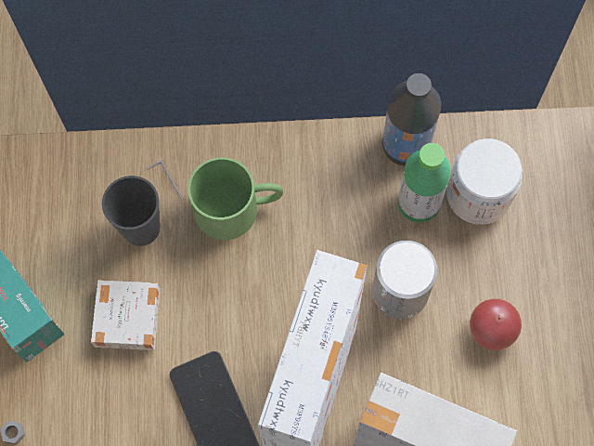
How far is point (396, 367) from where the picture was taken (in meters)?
1.50

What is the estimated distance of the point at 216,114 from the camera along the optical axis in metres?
2.29

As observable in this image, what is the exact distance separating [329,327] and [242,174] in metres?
0.38

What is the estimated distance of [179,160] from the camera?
1.59 meters

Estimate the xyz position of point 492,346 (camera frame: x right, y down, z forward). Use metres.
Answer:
(0.245, 0.154, 1.464)

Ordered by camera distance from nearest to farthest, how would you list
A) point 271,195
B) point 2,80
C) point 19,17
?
1. point 271,195
2. point 19,17
3. point 2,80

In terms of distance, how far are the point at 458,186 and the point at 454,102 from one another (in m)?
0.83

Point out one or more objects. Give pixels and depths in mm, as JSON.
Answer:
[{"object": "box", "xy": [125, 315], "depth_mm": 1490}, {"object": "can", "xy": [404, 279], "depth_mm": 1420}]

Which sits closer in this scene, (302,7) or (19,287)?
(19,287)

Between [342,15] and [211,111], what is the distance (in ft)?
1.43

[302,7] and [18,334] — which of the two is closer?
[18,334]

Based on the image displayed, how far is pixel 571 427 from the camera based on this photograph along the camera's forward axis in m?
1.47

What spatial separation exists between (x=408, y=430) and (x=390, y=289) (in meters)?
0.21

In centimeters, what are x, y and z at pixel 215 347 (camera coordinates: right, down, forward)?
(-10.5, 16.0, 150.7)

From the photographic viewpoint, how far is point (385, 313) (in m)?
1.51

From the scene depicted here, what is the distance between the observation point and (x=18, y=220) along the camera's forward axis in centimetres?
156.4

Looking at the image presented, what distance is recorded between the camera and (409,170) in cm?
144.5

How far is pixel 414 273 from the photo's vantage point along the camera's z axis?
1422 mm
